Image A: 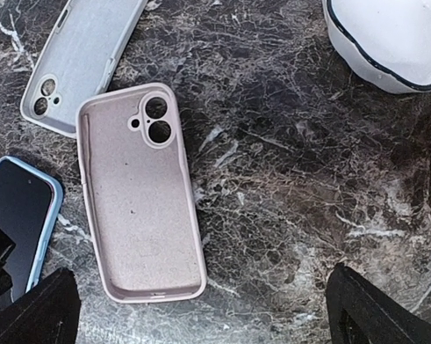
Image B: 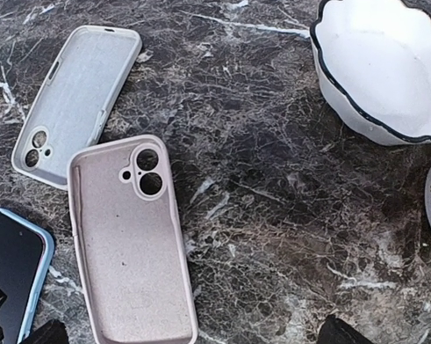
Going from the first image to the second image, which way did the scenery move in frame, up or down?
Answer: down
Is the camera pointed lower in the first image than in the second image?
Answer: yes
